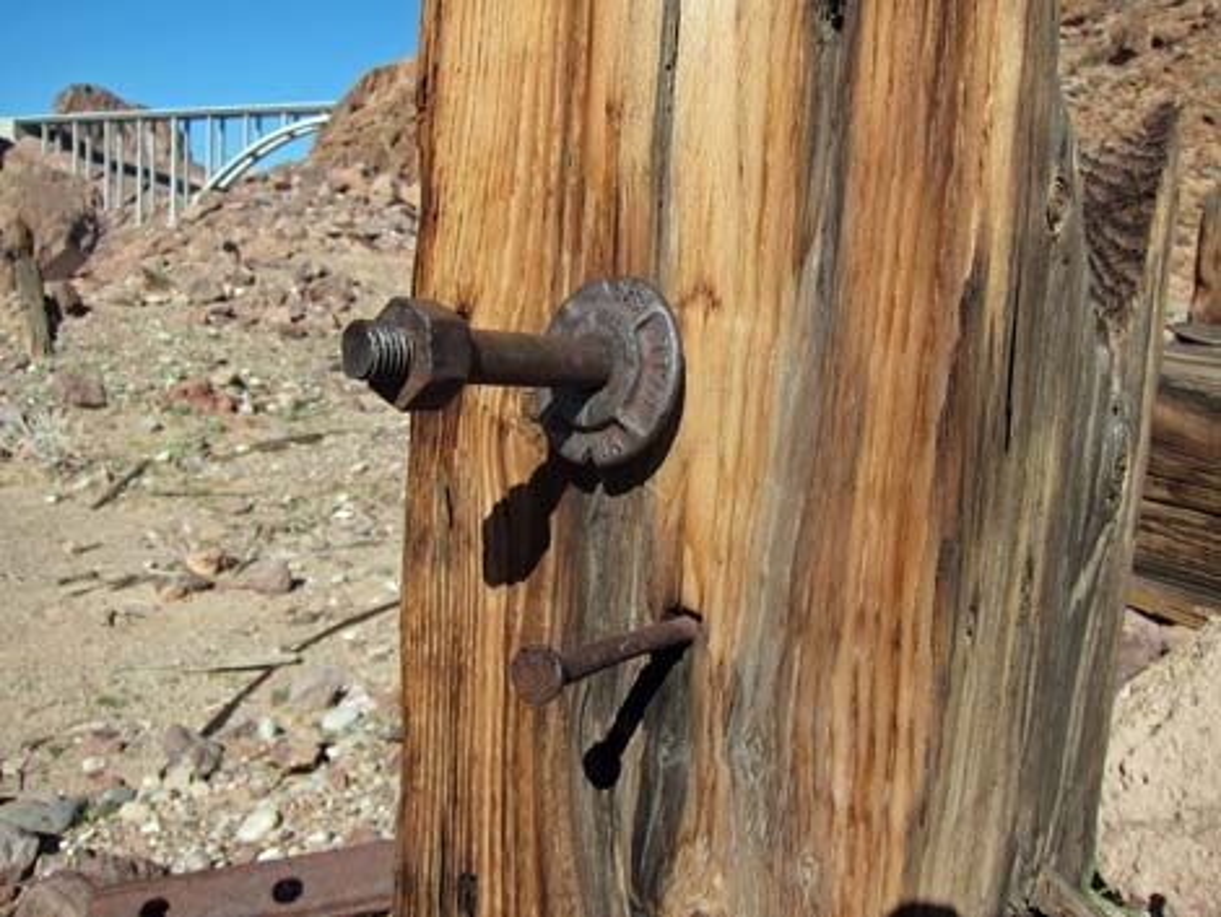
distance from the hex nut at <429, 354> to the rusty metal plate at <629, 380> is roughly ten centimetres
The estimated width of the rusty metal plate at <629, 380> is seven centimetres.
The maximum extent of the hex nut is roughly four centimetres.
